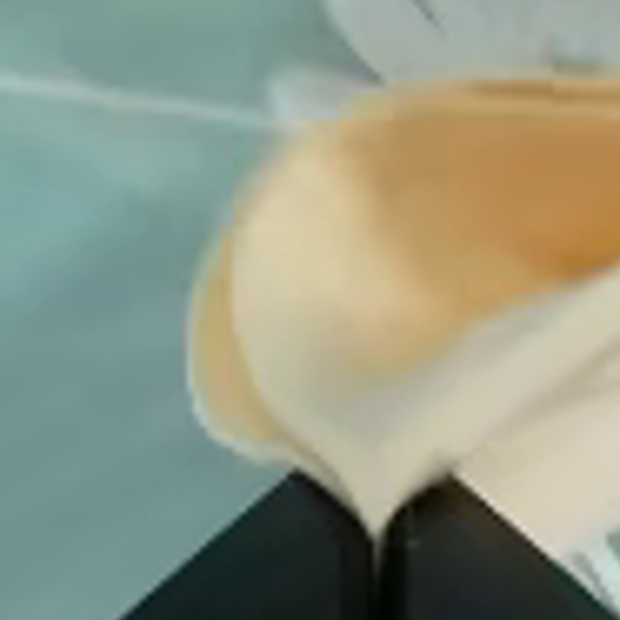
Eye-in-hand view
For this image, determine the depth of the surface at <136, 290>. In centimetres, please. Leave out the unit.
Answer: 28.3
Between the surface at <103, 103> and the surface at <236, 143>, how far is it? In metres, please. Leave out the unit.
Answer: 0.024
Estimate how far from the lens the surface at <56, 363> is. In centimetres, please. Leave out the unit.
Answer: 28.4
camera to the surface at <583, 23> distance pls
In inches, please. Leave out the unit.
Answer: 11.6
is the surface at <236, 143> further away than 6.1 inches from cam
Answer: yes
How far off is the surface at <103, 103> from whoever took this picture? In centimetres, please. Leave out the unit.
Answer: 27.0
